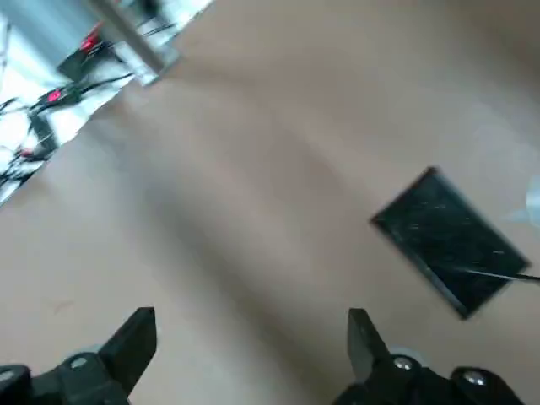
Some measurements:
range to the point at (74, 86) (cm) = 63.9
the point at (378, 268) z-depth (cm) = 52.8
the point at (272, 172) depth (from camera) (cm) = 57.0
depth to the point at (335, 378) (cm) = 51.9
